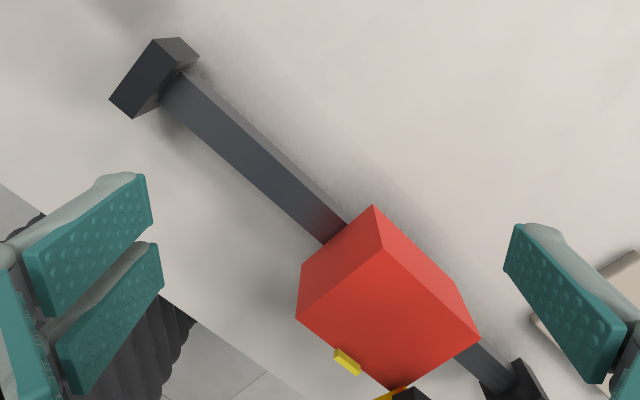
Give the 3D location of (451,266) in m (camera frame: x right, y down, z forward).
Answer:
(0.111, 0.056, 0.324)

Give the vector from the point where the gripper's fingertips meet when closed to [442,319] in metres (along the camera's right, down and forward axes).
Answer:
(0.069, 0.057, 0.095)

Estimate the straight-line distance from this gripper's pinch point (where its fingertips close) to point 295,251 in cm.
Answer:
19.4

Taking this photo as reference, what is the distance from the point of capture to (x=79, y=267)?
9.5 cm

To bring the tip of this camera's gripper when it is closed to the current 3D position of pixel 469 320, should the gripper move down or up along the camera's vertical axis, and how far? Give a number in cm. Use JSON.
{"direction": "down", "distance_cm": 6.2}

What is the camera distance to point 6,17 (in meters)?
0.252

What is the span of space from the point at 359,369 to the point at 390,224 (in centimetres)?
9.4

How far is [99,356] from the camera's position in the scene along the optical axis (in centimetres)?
10.4

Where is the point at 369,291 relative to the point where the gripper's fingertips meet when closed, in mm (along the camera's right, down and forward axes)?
(25, 39, 88)

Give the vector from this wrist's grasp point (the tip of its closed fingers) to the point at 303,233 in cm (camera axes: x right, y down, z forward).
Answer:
(-1.7, 1.4, 18.2)

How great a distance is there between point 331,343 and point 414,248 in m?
0.084

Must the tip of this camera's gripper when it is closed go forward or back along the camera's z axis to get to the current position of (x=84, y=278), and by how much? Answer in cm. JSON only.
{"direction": "back", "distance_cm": 3.6}

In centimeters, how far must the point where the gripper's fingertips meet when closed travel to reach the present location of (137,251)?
6.4

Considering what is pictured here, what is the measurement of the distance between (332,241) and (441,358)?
101 millimetres

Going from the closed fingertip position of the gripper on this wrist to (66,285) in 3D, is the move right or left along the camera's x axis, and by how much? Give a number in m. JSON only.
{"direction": "left", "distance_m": 0.062}

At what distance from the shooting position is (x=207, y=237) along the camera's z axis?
318 mm

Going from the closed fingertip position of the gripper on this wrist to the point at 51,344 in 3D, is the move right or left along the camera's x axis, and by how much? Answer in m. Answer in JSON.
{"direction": "left", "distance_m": 0.071}

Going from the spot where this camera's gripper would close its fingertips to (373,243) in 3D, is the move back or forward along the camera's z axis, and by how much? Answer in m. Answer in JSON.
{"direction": "forward", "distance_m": 0.088}

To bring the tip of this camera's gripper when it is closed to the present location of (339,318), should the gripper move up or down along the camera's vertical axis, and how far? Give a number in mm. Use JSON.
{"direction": "down", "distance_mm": 57}

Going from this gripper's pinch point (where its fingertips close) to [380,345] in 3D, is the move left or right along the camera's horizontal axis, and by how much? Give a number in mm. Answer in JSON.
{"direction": "right", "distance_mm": 34}
